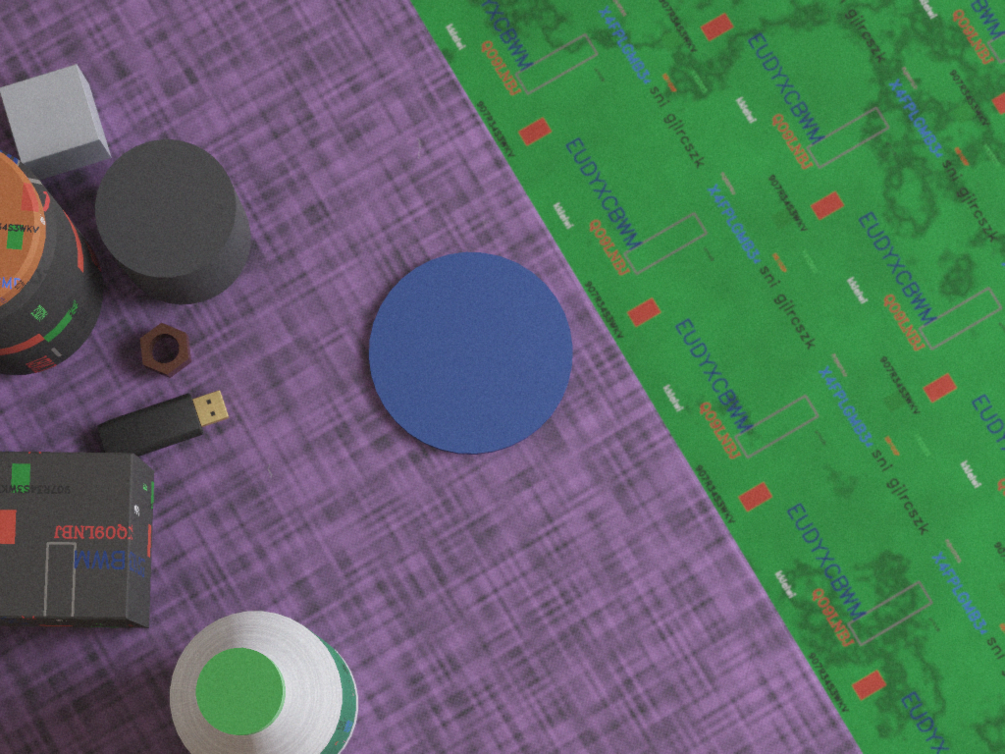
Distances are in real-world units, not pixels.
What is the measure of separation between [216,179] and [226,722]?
0.819ft

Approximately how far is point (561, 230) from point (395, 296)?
88.1 centimetres

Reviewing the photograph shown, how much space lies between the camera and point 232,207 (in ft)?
3.514

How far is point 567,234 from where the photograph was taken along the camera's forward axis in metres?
1.997

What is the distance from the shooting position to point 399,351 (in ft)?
3.679

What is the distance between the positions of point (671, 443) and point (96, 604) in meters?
0.249

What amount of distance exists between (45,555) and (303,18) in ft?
0.858

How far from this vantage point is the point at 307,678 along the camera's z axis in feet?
3.150

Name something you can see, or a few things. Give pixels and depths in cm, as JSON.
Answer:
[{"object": "block", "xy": [55, 122], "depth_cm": 110.6}, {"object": "bottle", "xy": [262, 689], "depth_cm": 92.3}]

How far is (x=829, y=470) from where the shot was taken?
197.1 cm

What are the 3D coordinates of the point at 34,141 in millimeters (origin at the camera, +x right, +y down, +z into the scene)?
(-193, -97, 1104)

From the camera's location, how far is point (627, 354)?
1.984 m

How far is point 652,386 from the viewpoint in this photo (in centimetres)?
198.0

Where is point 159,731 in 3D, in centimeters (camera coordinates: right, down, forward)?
(-14.1, 14.6, 110.2)

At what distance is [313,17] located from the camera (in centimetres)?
114.7

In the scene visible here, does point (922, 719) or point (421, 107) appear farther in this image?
point (922, 719)

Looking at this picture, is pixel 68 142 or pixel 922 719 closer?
pixel 68 142
